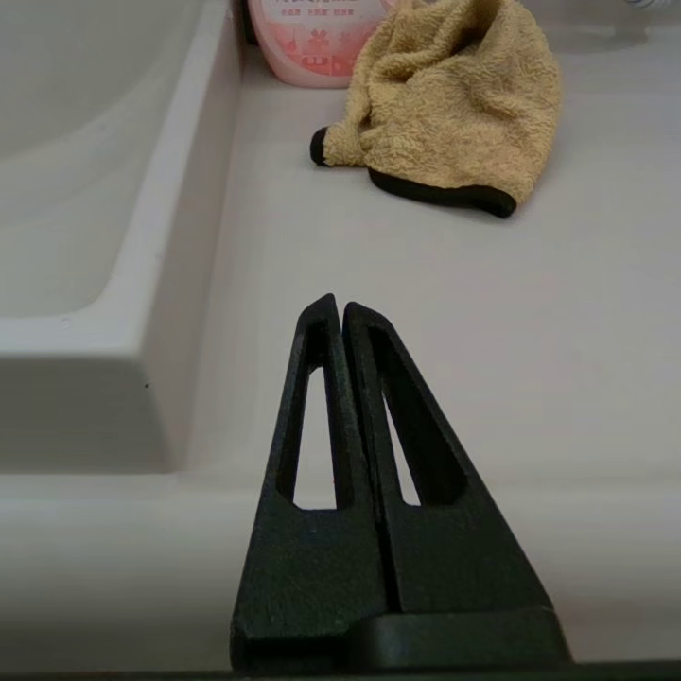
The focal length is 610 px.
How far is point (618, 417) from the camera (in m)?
0.222
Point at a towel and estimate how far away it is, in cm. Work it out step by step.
Position in the image: (453, 97)
Edge pixels: (353, 71), (556, 122)
Size in the image = √((556 - 353)² + (122 - 71)²) = 209 px
True size ≈ 11.8 cm
Distance = focal length × true size / size in the image = 610 × 11.8 / 209 = 34.4 cm
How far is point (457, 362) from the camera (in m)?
0.240
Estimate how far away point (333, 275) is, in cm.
27.5
